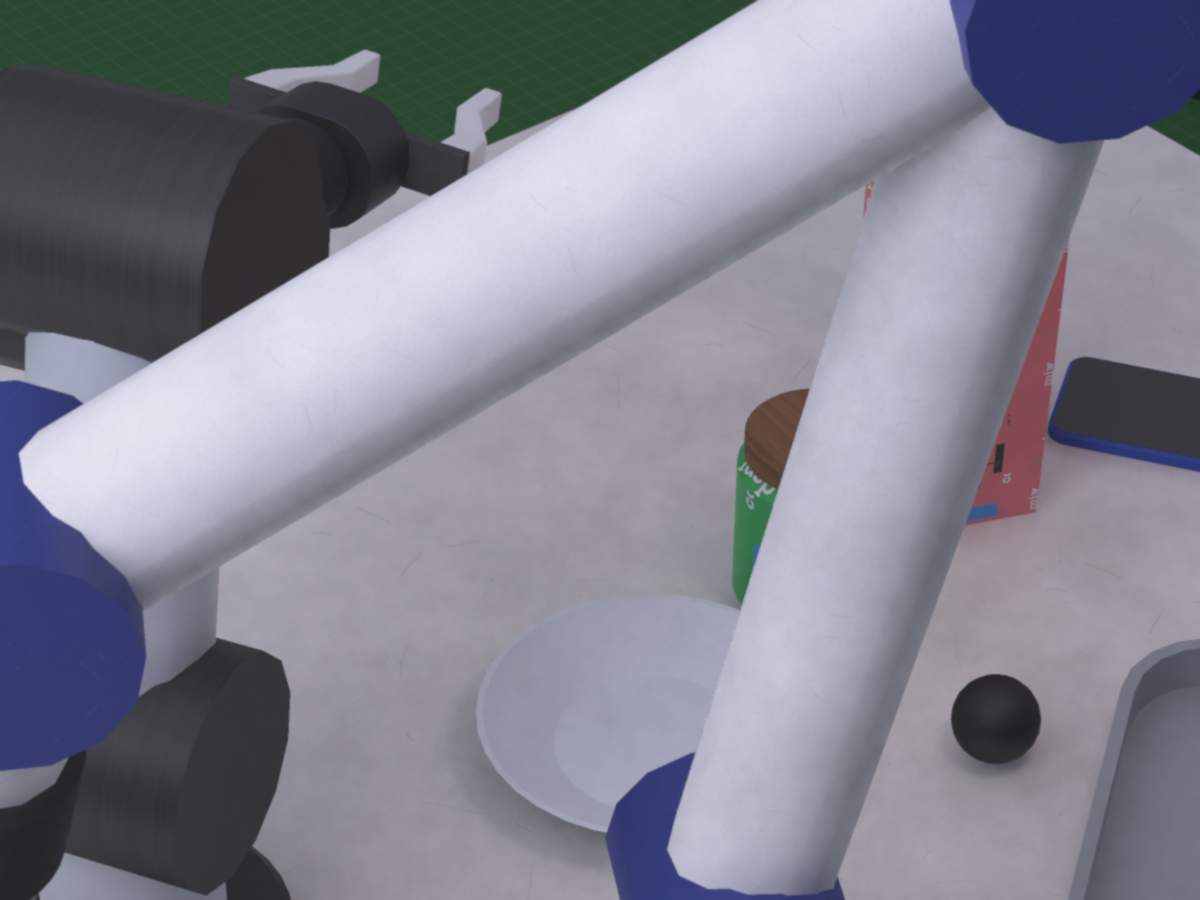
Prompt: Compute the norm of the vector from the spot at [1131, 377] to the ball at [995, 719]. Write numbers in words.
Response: Thirty centimetres

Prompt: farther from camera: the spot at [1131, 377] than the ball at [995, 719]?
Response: Yes

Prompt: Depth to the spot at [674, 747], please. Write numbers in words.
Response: One hundred thirty-four centimetres

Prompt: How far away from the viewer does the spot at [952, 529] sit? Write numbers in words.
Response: Ninety-one centimetres

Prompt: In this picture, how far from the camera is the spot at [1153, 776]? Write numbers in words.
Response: One hundred thirty-three centimetres

